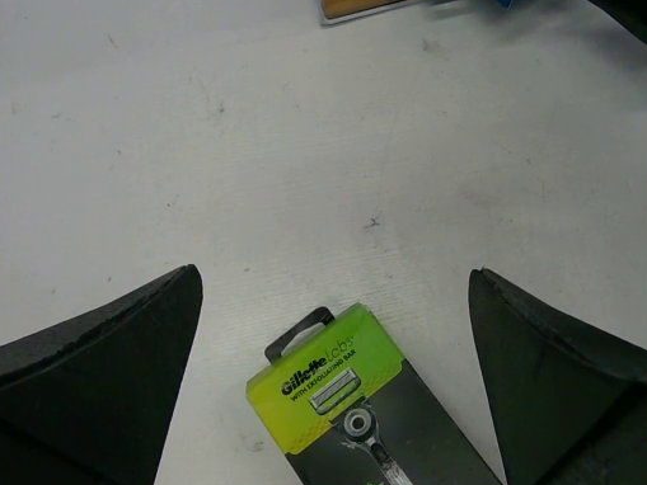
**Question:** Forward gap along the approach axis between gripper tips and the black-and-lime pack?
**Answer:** 1 cm

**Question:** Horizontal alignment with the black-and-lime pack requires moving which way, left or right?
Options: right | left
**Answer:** right

